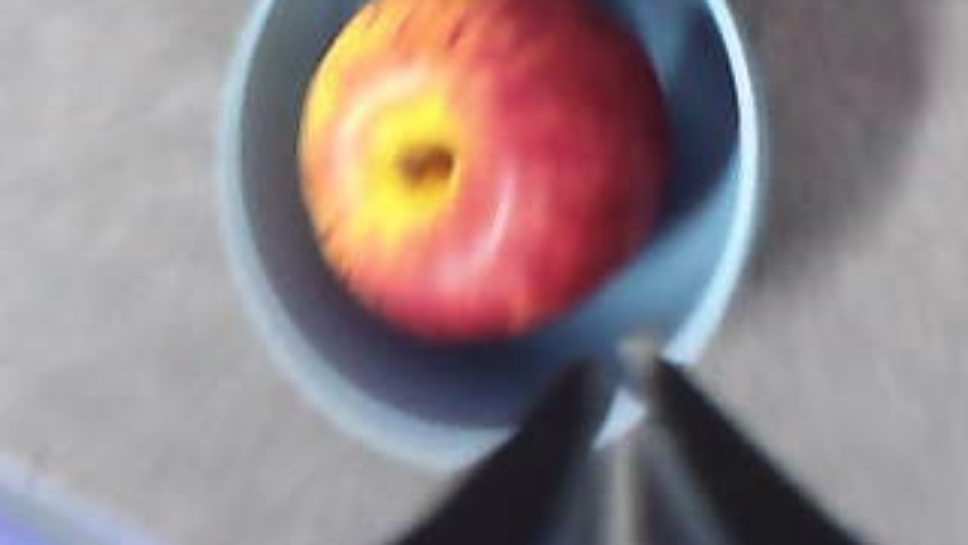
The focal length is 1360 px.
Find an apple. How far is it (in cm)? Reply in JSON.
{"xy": [479, 146], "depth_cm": 25.8}
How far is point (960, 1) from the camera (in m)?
0.291
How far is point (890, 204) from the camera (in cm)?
29.5
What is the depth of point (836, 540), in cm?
9.4
